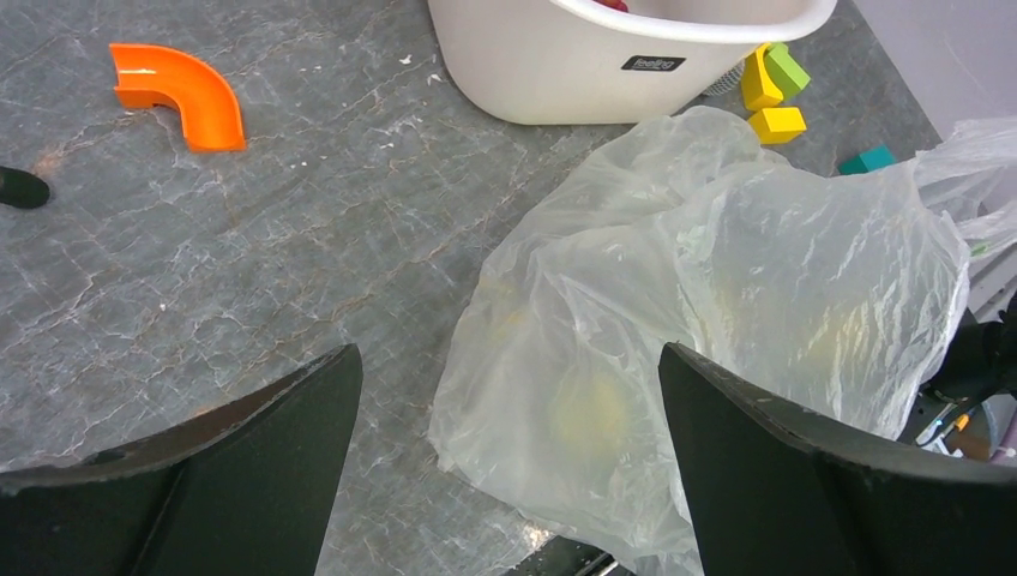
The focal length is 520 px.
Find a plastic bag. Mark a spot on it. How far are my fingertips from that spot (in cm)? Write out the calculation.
Where the fingertips would meet: at (509, 354), depth: about 14.9 cm
Plastic bag: at (708, 249), depth: about 27.5 cm
Forward = object depth - fingertip depth = 27.5 - 14.9 = 12.6 cm
Right of the fingertips: about 10.3 cm
Down from the fingertips: about -4.0 cm
Straight-line distance = sqrt(forward^2 + right^2 + down^2) = sqrt(12.6^2 + 10.3^2 + (-4.0)^2) = 16.8 cm
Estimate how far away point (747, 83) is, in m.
0.514
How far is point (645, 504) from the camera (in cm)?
25.3
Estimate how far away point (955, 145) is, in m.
0.292
